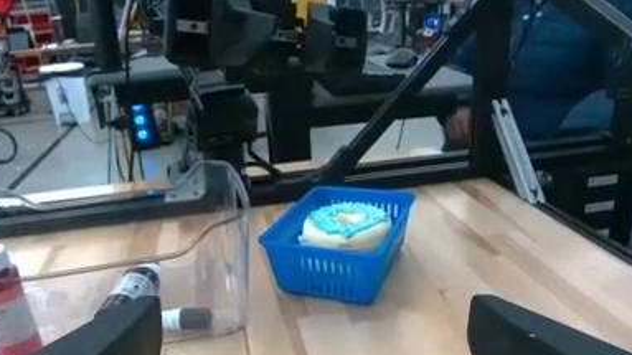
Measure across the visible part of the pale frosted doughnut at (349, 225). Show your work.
True span ~ 7.9 cm
Opposite edges: (302, 226), (390, 226)
Apparent span = 390 - 302 = 88 px
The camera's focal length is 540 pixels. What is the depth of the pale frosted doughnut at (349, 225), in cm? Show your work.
Distance from the camera = focal length * true span / apparent span = 540 * 7.9 / 88 = 48.5 cm
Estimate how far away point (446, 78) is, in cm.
105.7
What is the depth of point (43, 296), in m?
0.405
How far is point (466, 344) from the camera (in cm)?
40.8
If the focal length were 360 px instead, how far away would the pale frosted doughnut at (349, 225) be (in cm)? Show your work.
Distance from the camera = focal length * true span / apparent span = 360 * 7.9 / 88 = 32.3 cm
